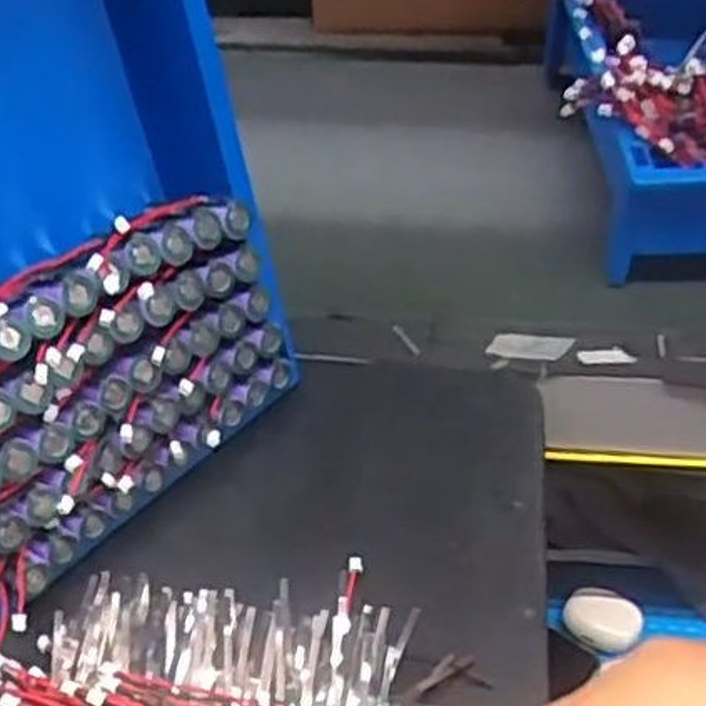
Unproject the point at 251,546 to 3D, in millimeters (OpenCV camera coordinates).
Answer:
(-49, 95, 473)

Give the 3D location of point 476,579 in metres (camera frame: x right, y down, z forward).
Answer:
(0.057, 0.106, 0.454)

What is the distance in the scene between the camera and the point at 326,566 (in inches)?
18.18

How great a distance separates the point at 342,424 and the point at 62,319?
17.7 cm

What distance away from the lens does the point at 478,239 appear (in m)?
0.697

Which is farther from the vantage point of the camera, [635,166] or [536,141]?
[536,141]

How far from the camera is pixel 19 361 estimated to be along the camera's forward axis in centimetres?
40.5

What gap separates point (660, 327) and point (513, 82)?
1.102 feet

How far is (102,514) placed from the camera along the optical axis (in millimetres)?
454

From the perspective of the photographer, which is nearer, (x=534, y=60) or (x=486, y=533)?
(x=486, y=533)

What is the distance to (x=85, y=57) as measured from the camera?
469mm

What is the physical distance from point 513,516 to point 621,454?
15.1 centimetres

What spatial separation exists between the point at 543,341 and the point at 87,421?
0.279 metres

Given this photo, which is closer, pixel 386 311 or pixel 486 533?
pixel 486 533

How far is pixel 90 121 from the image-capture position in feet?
1.586

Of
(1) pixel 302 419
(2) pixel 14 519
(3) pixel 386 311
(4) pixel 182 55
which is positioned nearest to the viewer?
(2) pixel 14 519

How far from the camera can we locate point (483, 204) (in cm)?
72.7

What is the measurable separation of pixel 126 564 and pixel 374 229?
1.083ft

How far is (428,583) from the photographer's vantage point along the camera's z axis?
45.3cm

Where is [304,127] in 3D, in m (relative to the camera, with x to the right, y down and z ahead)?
(-0.039, -0.174, 0.814)

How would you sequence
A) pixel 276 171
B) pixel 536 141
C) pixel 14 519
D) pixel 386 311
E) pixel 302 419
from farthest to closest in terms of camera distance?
pixel 536 141, pixel 276 171, pixel 386 311, pixel 302 419, pixel 14 519

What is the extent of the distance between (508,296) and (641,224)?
87mm

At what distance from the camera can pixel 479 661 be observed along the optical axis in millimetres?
419
